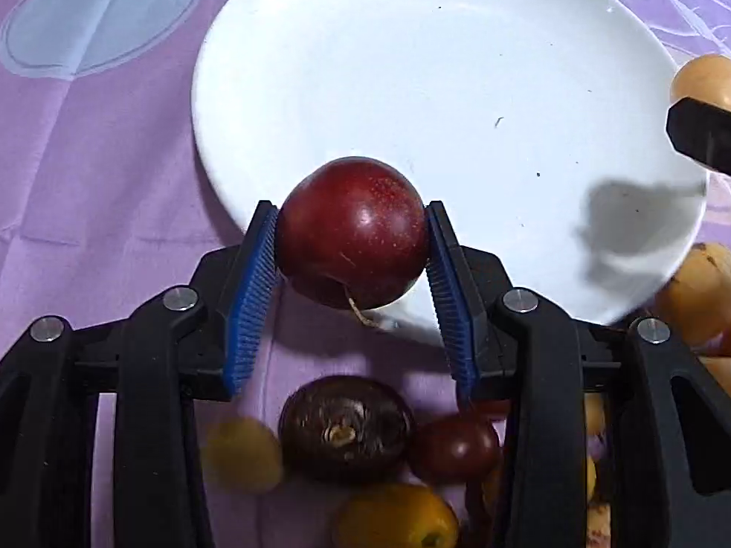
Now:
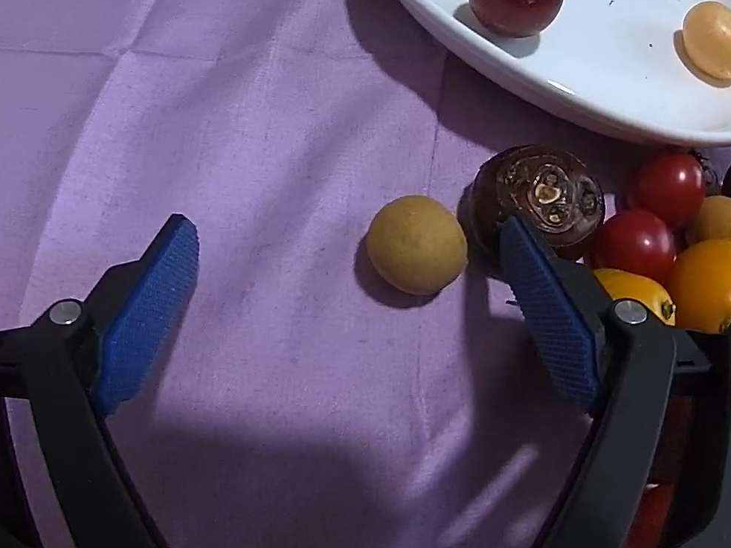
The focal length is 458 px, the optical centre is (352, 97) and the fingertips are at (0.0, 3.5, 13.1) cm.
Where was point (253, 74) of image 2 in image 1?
[111, 271]
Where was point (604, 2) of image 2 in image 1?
[492, 118]
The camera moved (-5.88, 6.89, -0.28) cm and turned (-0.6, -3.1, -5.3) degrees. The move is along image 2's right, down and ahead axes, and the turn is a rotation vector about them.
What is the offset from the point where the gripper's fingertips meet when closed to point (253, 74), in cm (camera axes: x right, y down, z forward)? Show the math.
Match in image 1: (111, 271)
Lens distortion: too large to triangulate
Estimated depth ≈ 17.5 cm
Right of the camera = (x - centre x) · depth / focal length = (253 - 352) · 17.5 / 458 = -3.8 cm
Down from the camera = (y - centre y) · depth / focal length = (74 - 97) · 17.5 / 458 = -0.9 cm
Offset = (right, down, depth) - fingertips = (-3.8, -0.9, 17.5) - (0.0, 3.5, 13.1) = (-3.8, -4.4, 4.4) cm
Is that point where the fingertips would close? no
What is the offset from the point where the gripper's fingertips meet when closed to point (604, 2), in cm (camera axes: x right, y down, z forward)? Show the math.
Match in image 1: (492, 118)
Lens distortion: too large to triangulate
Estimated depth ≈ 22.0 cm
Right of the camera ≈ 13.8 cm
Down from the camera ≈ -5.2 cm
Offset = (right, down, depth) - fingertips = (13.8, -5.2, 22.0) - (0.0, 3.5, 13.1) = (13.8, -8.7, 8.9) cm
Is that point where the fingertips would close? no
